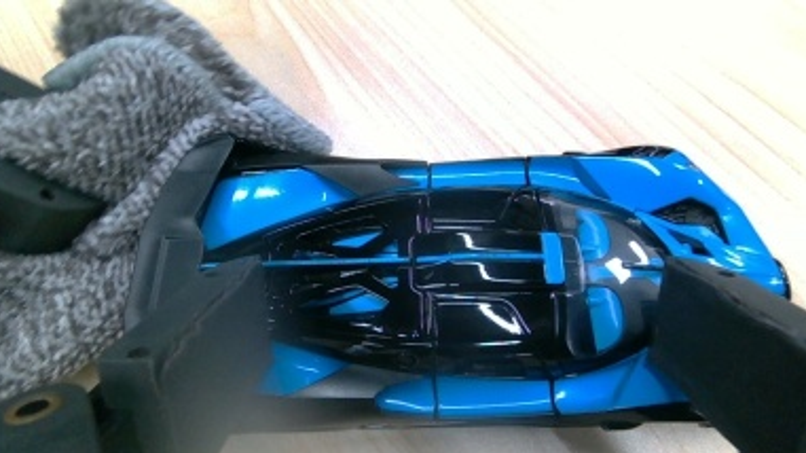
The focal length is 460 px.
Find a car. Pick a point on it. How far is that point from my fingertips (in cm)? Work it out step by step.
Where the fingertips would meet: at (454, 280), depth ≈ 11.2 cm
Car: at (464, 274), depth ≈ 9.4 cm
Forward = object depth − fingertip depth = 9.4 − 11.2 = -1.8 cm
Right of the fingertips ≈ 0.1 cm
Down from the fingertips ≈ -0.2 cm
Total distance = √(forward² + right² + down²) = √((-1.8)² + 0.1² + (-0.2)²) = 1.8 cm
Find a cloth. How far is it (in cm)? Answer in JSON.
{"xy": [149, 89], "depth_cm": 10.5}
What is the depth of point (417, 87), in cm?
15.7
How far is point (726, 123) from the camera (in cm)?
14.8
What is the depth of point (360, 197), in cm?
10.9
